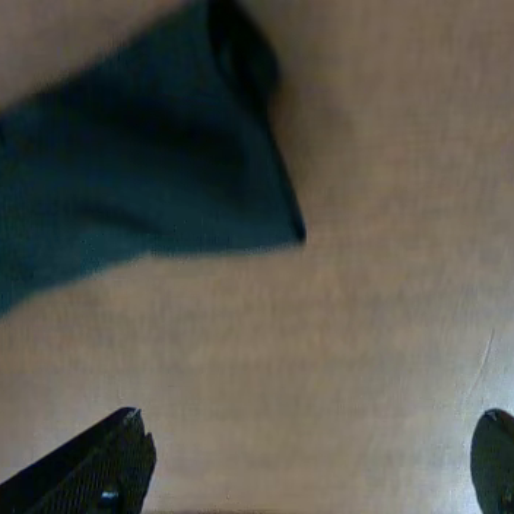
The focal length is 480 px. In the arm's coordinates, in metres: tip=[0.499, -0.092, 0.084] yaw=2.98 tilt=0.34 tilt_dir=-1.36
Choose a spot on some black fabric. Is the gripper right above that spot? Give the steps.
Black fabric: pixel (127, 167)
Where the gripper would land: (340, 325)
Gap right in the image: about -0.078 m
Gap up in the image: about 0.059 m
Image right, in the arm's axes = (cos(yaw), sin(yaw)) = (cos(2.98), sin(2.98)) = (-0.987, 0.161)
Image up, in the arm's axes = (-sin(yaw), cos(yaw)) = (-0.161, -0.987)
Move = gap right * image right + gap up * image up = -0.078 * (-0.987, 0.161) + 0.059 * (-0.161, -0.987) = (0.067, -0.071) m
New position = tip + move = (0.499, -0.092) + (0.067, -0.071) = (0.566, -0.163) m
Length of the move = sqrt(0.067^2 + (-0.071)^2) = 0.098 m
Lined up (within 0.02 m)? 0.098 >= 0.02, so no
